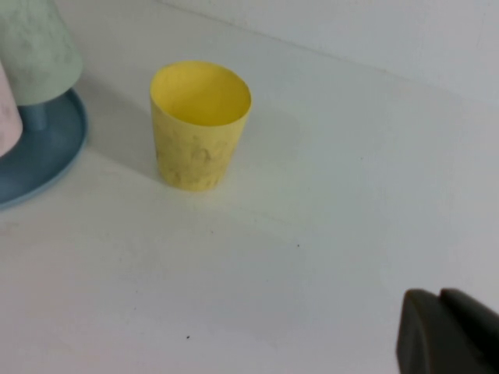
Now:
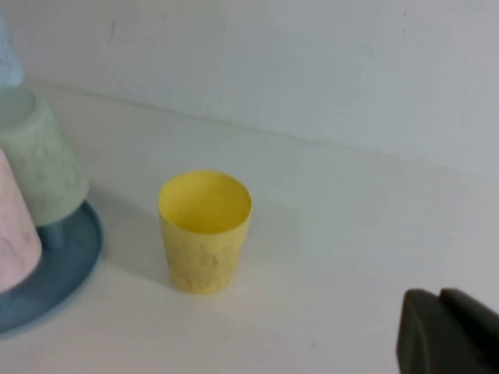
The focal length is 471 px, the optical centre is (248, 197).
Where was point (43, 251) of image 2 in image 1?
[23, 132]
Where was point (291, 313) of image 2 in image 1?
[280, 217]
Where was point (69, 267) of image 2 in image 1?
[51, 151]
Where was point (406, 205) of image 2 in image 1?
[405, 122]
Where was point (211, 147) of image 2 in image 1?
[207, 44]
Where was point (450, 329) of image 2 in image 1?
on the gripper
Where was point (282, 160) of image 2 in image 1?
[282, 64]
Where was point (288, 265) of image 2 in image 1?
[279, 171]
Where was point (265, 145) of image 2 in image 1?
[265, 47]
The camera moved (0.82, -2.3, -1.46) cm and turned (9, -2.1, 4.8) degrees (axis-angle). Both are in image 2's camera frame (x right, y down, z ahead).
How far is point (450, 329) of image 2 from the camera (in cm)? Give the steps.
In image 1: it moves with the camera, so can't triangulate
Depth ≈ 9.4 cm
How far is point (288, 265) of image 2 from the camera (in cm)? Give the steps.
In image 1: (279, 171)
Lens distortion: small
Corrected for the turn = (279, 171) rotated by (-9, 2.1, -4.8) degrees = (297, 242)
Shift in y = 242 − 265 = -23 px
Pixels from centre = 242 − 197 = 45 px
Depth = (focal length × move down − pixels from centre × move ahead) ÷ shift = (471 × (-2.3) − 45 × (-1.46)) ÷ (-23) = (-1083.3 − (-65.7)) ÷ (-23) = -1017.6 ÷ (-23) = 44.2 cm
